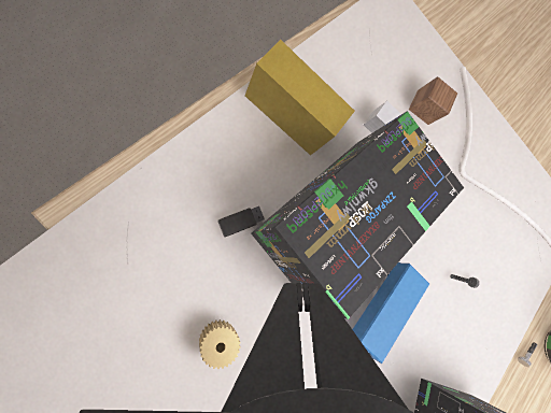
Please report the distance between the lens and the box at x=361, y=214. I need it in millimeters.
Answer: 220
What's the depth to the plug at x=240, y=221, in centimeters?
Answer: 26.3
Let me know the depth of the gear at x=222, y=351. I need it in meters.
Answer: 0.231
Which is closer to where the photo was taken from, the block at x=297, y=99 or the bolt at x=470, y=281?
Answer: block
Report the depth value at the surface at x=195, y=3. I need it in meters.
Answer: 1.284
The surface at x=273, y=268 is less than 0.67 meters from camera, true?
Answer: Yes
